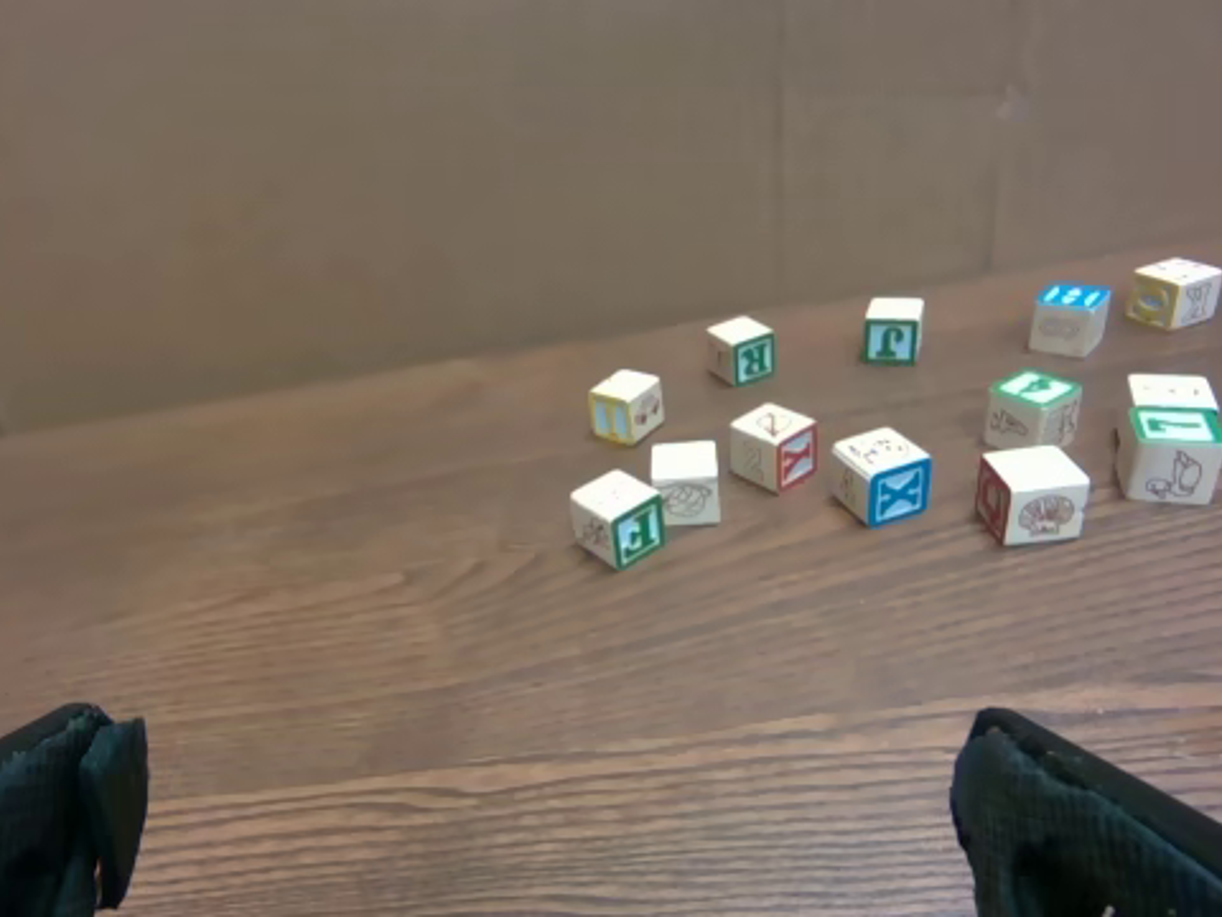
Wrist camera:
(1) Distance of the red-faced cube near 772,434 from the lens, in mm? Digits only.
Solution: 400
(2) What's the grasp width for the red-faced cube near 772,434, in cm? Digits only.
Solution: 4.0
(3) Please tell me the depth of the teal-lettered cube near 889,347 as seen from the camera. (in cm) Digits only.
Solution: 49.7
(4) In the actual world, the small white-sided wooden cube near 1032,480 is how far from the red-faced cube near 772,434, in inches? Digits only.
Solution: 4.3
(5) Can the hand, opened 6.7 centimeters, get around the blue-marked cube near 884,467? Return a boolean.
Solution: True
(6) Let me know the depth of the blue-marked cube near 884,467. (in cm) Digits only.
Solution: 36.3
